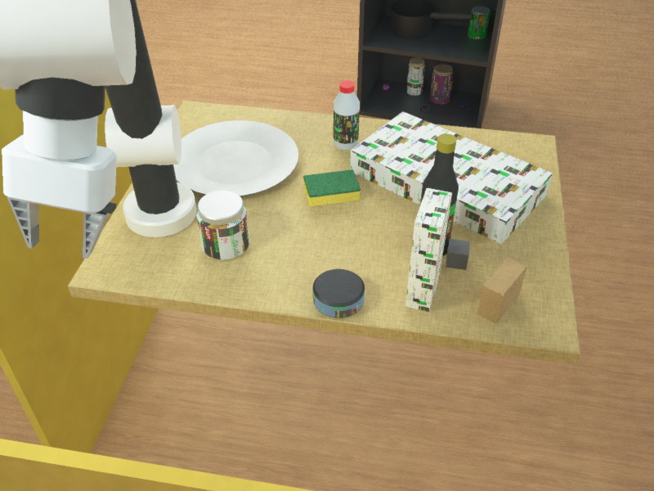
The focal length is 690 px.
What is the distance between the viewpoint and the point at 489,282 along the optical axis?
3.561 feet

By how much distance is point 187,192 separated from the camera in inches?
51.37

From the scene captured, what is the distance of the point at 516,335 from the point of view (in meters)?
1.095

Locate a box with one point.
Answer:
(501,290)

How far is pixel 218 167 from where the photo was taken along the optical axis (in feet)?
4.643

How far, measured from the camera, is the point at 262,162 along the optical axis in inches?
56.20

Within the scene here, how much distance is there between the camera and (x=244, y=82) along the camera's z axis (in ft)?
10.328

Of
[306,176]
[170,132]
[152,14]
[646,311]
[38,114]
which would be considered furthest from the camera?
[152,14]

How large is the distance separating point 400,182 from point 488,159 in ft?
0.585

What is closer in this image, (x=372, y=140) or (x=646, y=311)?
(x=372, y=140)

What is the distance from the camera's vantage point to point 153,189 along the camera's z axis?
1221 mm

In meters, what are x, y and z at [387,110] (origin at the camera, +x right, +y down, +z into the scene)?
(0.255, -0.574, 2.941)

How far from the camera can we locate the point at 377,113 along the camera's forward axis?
9.588 ft

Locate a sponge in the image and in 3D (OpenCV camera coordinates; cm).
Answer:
(331, 187), at (0.9, -11.0, 132.6)

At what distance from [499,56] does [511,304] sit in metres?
2.459

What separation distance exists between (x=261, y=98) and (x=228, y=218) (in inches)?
78.02

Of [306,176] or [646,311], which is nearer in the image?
[306,176]

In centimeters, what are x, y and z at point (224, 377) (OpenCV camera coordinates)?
(-28.8, 37.1, 194.8)

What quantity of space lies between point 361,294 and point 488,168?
0.398 m
